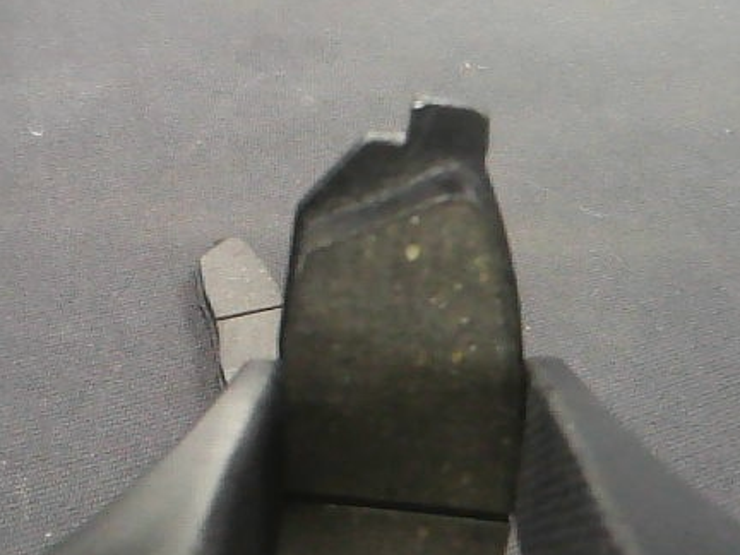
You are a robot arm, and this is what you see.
The distance between the lens and pixel column 179, row 281 is 42 cm.
The z-distance from the camera to pixel column 247, row 84 is 53 cm.
The camera sees pixel column 5, row 334 at a depth of 39 cm.
